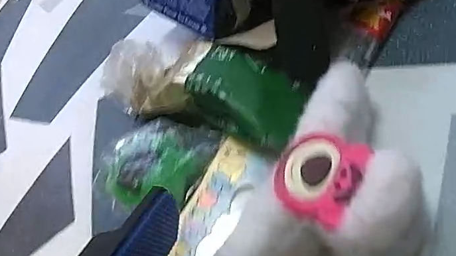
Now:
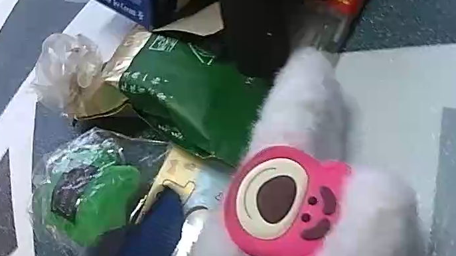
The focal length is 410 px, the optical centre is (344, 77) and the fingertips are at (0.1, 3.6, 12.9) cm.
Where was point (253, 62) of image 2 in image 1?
[299, 70]
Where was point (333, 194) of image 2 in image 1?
[359, 169]
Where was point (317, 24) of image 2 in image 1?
[352, 44]
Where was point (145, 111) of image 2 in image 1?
[205, 107]
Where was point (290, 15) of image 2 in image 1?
[330, 33]
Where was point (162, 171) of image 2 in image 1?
[218, 157]
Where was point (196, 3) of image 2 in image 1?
[252, 21]
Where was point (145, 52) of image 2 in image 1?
[208, 59]
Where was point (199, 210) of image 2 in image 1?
[245, 189]
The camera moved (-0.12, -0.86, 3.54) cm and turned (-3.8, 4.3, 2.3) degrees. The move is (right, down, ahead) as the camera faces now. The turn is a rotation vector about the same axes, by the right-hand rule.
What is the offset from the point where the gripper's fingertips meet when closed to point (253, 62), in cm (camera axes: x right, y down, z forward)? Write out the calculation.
Match in image 1: (299, 70)
Lens distortion: small
Corrected for the turn = (299, 70) rotated by (3.8, -4.3, -2.3) degrees = (267, 45)
Disparity in y = 45 − 62 = -17 px
Pixels from centre = 45 − 77 = -32 px
Depth = (focal length × move down − pixels from centre × move ahead) / disparity = (410 × (-0.86) − (-32) × 3.54) / (-17) = (-352.6 − (-113.28)) / (-17) = -239.32 / (-17) = 14.1 cm
Right of the camera = (x − centre x) × depth / focal length = (253 − 344) × 14.1 / 410 = -3.1 cm
Down from the camera = (y − centre y) × depth / focal length = (62 − 77) × 14.1 / 410 = -0.5 cm
From the fingertips = (right, down, depth) − fingertips = (-3.1, -0.5, 14.1) − (0.1, 3.6, 12.9) = (-3.2, -4.1, 1.2) cm
If I closed now, would that point be between the fingertips? no
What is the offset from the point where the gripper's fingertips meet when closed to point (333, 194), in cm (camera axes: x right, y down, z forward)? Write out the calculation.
Match in image 1: (359, 169)
Lens distortion: small
Corrected for the turn = (359, 169) rotated by (3.8, -4.3, -2.3) degrees = (331, 141)
Disparity in y = 141 − 194 = -53 px
Pixels from centre = 141 − 77 = 64 px
Depth = (focal length × move down − pixels from centre × move ahead) / disparity = (410 × (-0.86) − 64 × 3.54) / (-53) = (-352.6 − 226.56) / (-53) = -579.16 / (-53) = 10.9 cm
Right of the camera = (x − centre x) × depth / focal length = (333 − 344) × 10.9 / 410 = -0.3 cm
Down from the camera = (y − centre y) × depth / focal length = (194 − 77) × 10.9 / 410 = 3.1 cm
From the fingertips = (right, down, depth) − fingertips = (-0.3, 3.1, 10.9) − (0.1, 3.6, 12.9) = (-0.4, -0.5, -2.0) cm
If I closed now, would that point be between the fingertips? yes
